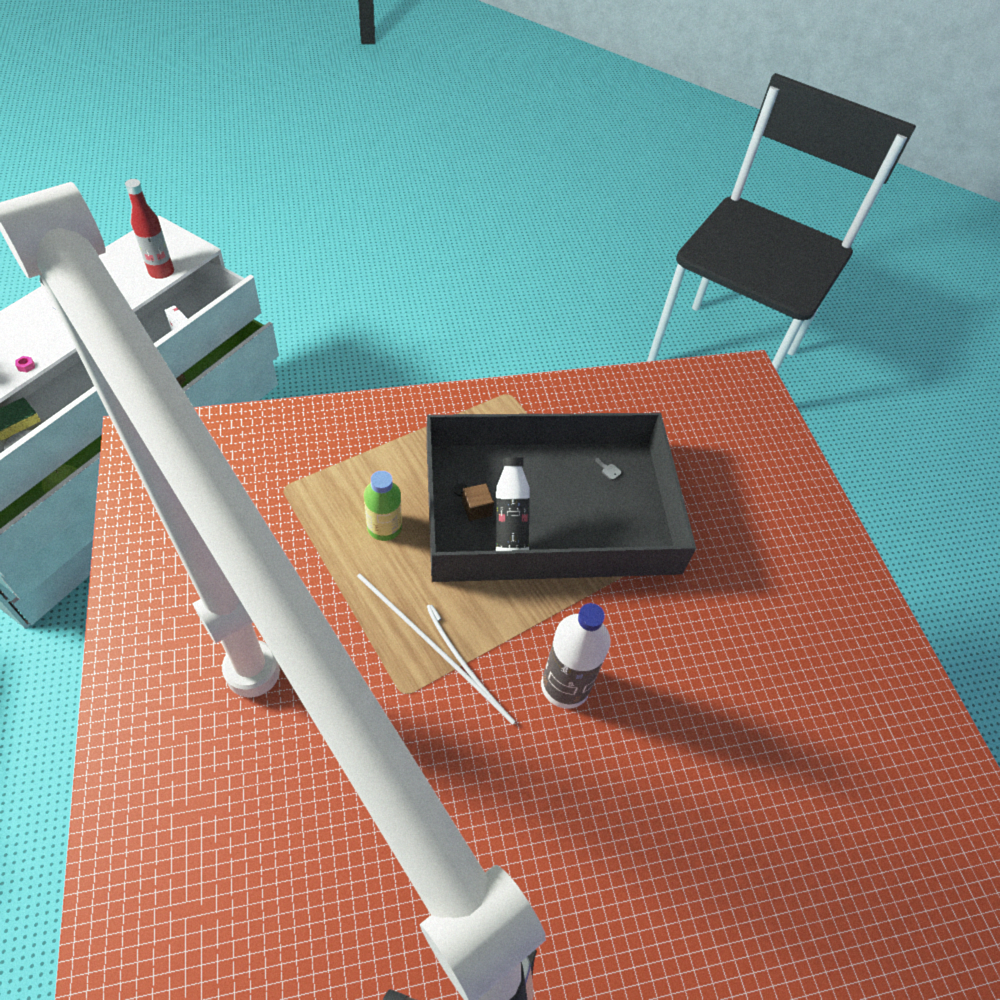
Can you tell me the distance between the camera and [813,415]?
269.9 cm

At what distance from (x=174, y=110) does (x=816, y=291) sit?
2789mm

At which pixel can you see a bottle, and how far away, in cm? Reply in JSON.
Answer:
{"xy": [383, 507], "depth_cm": 114.1}

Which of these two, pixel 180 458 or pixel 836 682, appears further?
pixel 836 682

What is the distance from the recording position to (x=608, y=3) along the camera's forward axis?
12.870 feet

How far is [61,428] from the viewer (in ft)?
5.439

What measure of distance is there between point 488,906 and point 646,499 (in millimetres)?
883

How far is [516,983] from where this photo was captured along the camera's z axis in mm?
522

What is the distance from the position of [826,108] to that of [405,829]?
7.932ft

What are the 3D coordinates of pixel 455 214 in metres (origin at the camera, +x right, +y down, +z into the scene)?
(-0.177, -1.134, 3.185)

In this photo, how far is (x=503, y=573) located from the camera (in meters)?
1.170

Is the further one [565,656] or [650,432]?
[650,432]

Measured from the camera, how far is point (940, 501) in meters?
2.525

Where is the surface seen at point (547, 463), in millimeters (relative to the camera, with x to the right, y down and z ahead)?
(78, -60, 1317)

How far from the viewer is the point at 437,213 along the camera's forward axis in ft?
10.432

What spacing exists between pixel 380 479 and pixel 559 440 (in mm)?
346

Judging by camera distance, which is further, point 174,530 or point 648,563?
point 648,563

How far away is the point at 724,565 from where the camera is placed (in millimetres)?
1234
